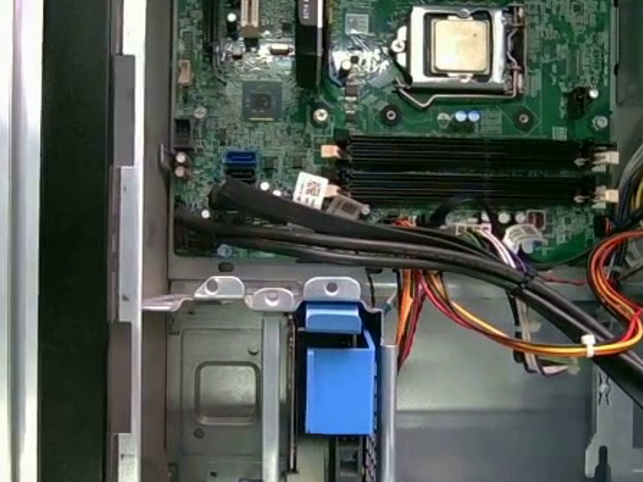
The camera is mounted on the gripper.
measured depth of the drive cage at <217, 387>: 31.9 cm
